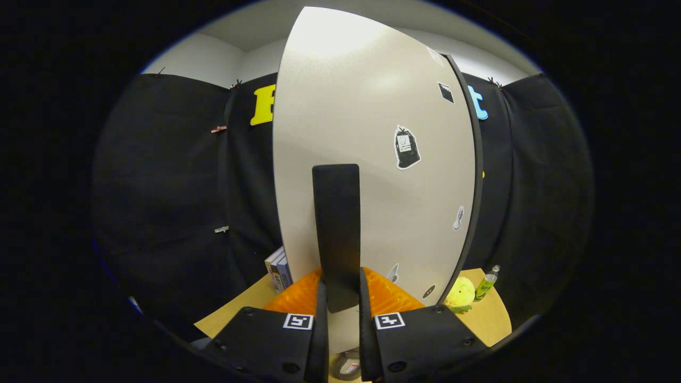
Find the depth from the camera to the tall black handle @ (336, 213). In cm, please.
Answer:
11.1 centimetres
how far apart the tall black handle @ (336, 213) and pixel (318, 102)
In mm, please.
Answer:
101 millimetres
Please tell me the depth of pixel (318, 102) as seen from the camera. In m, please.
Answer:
0.120 metres
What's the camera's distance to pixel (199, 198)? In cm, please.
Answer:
65.2 centimetres
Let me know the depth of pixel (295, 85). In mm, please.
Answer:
108 millimetres
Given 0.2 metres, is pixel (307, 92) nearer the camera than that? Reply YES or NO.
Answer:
YES
